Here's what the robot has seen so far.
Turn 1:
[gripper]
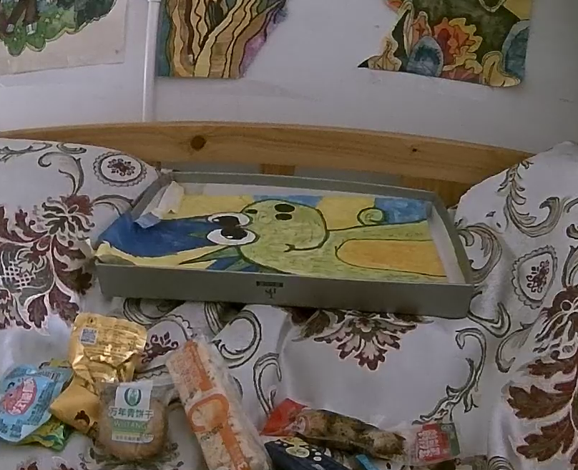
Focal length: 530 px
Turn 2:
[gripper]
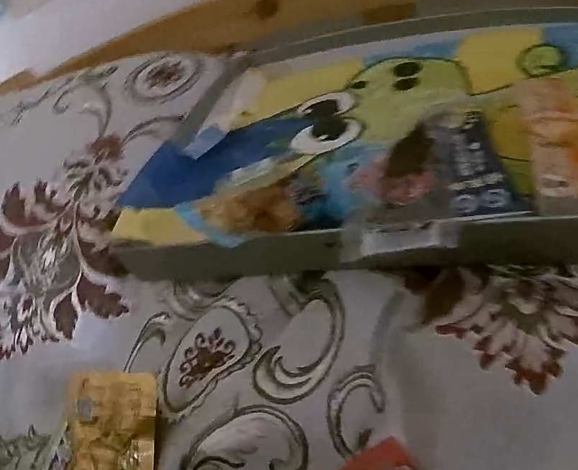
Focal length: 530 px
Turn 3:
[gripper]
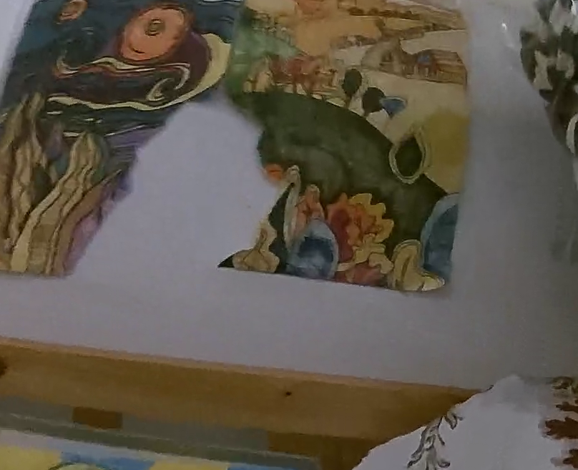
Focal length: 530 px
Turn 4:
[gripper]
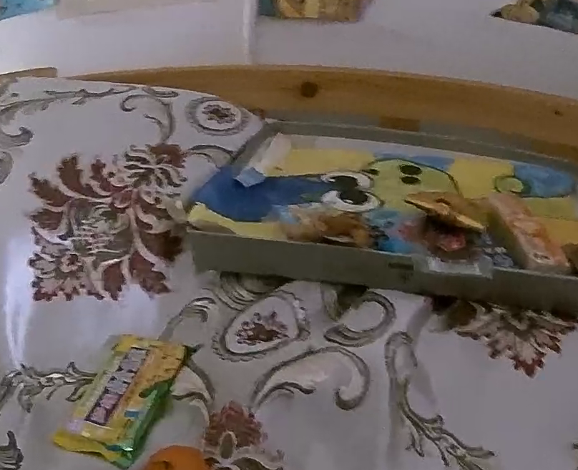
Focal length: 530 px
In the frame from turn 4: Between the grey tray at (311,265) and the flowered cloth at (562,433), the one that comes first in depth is the flowered cloth.
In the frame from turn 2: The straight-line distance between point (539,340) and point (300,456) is 13 cm.
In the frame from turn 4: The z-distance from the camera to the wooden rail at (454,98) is 58 cm.
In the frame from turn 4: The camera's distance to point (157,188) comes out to 47 cm.
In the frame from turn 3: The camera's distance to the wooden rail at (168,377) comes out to 46 cm.
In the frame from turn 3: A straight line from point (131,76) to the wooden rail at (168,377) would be 33 cm long.
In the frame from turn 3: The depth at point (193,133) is 56 cm.
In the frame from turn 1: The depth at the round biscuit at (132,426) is 35 cm.
